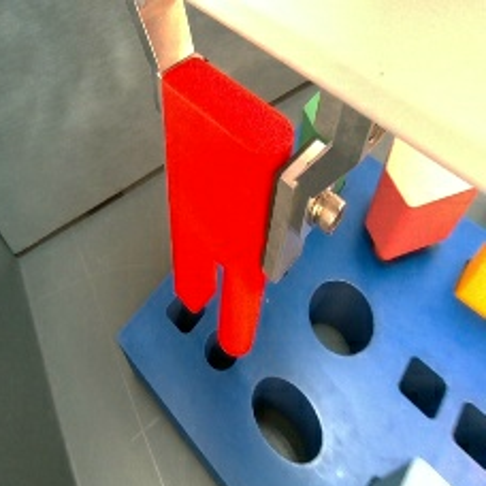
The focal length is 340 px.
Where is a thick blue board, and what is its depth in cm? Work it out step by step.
Location: (369, 427)
Endpoints: (210, 466), (469, 311)
Apparent size = sqrt((469 - 210)^2 + (466 - 311)^2) = 302 px
Actual size: about 18.7 cm
Depth = focal length * actual size / apparent size = 340 * 18.7 / 302 = 21.1 cm
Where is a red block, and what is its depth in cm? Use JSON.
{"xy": [224, 146], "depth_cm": 11.6}
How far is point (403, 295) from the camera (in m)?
0.23
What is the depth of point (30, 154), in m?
0.31
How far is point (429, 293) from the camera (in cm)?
22.7
